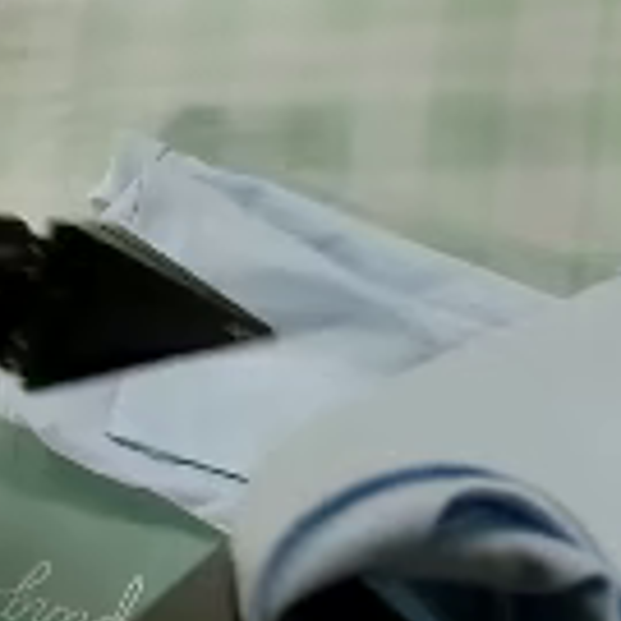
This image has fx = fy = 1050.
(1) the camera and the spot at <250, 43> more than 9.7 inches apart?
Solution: yep
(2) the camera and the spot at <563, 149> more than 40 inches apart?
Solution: nope
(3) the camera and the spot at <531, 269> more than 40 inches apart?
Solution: nope
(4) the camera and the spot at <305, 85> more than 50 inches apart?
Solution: nope
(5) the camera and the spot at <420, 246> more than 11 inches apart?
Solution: yep
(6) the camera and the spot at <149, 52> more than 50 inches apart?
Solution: nope
